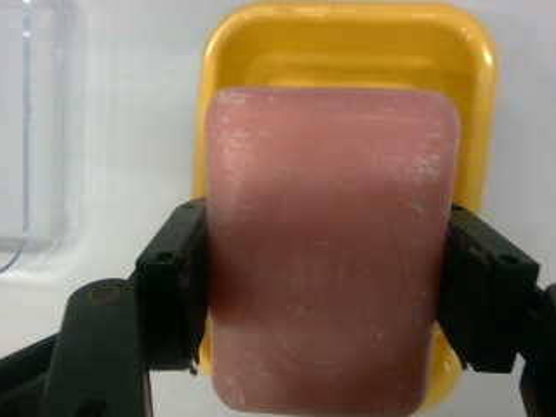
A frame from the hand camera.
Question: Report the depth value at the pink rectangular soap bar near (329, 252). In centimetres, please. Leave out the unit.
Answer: 7.9

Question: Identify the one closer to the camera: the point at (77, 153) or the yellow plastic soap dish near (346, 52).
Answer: yellow plastic soap dish near (346, 52)

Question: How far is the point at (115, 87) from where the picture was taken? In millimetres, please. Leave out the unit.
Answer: 168

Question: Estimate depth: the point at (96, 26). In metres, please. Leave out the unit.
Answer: 0.168

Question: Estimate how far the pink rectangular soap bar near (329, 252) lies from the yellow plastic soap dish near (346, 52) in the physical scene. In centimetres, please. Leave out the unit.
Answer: 8.5

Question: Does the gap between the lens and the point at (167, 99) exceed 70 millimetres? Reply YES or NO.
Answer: YES.

